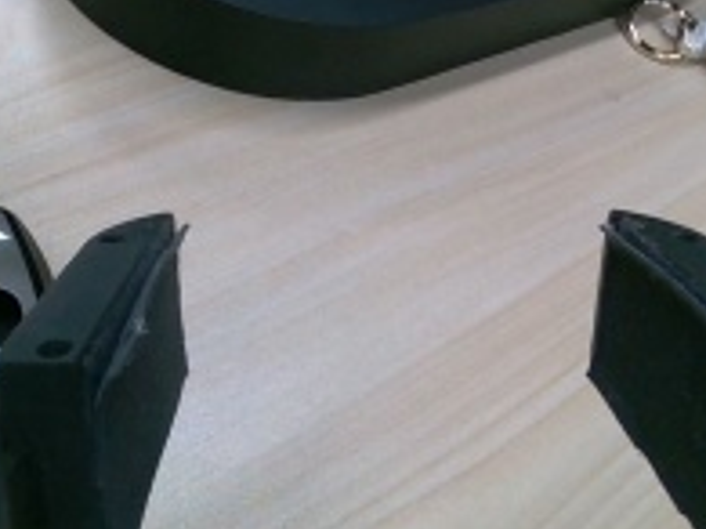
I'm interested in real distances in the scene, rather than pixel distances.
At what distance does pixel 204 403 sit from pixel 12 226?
5.5 cm

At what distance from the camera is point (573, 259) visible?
22.8 cm

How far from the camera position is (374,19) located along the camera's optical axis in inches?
10.13

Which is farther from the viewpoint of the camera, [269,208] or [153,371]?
[269,208]

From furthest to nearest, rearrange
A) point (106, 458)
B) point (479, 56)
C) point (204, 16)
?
point (479, 56) → point (204, 16) → point (106, 458)

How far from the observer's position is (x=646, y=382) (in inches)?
3.56

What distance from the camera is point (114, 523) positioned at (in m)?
0.073

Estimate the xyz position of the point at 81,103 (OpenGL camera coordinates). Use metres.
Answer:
(-0.072, 0.042, -0.201)

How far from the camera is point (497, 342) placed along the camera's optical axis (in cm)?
20.4

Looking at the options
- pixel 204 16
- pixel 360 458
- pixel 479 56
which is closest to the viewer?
pixel 360 458

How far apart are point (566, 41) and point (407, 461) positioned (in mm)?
178

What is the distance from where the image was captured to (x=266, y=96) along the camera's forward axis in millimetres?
223

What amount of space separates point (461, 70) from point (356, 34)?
59 mm

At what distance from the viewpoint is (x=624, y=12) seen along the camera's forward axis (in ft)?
0.997

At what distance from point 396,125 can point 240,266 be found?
73mm

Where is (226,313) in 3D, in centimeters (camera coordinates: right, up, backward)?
(-3.0, -1.1, -18.3)

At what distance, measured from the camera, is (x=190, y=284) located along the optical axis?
0.184 meters

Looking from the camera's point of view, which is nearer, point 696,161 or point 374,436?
point 374,436

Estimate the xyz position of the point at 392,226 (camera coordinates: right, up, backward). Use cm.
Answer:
(1.0, 1.0, -21.3)

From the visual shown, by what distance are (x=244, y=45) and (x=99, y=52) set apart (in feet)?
0.137

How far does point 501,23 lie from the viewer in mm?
250

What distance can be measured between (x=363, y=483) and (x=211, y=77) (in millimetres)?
117

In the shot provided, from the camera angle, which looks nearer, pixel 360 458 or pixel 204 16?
pixel 360 458
